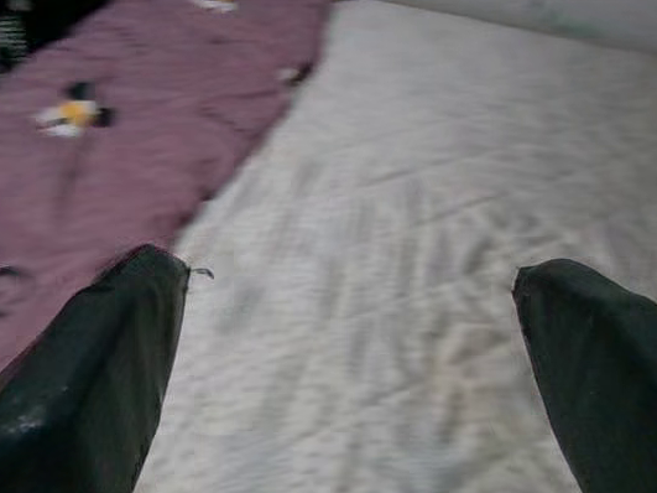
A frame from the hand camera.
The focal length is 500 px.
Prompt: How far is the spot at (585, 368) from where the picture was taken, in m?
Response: 0.079 m.

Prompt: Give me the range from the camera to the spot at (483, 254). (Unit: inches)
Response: 24.6 in.

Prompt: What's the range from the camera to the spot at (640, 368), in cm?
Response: 6.6 cm.

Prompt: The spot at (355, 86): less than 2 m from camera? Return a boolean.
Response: True

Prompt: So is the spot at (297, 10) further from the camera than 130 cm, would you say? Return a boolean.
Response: False

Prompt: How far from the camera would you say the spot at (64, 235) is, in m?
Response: 0.534 m.

